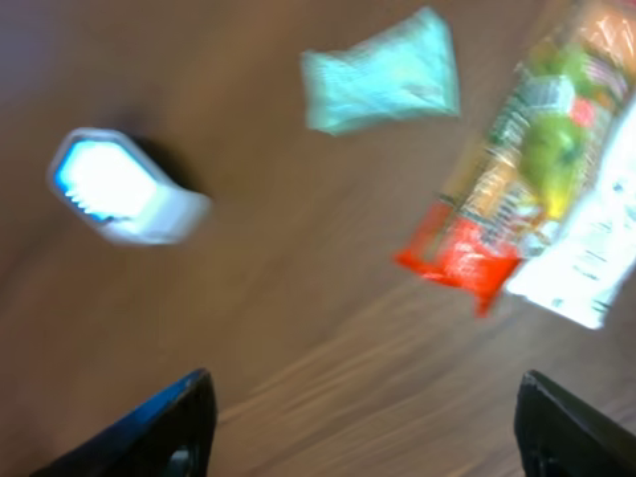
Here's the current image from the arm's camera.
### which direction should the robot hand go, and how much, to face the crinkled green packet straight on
Before approaching the crinkled green packet, the arm must first move 0.018 m to the right and 0.039 m up.

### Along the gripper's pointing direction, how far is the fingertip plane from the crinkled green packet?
The along-axis distance from the fingertips to the crinkled green packet works out to 0.339 m.

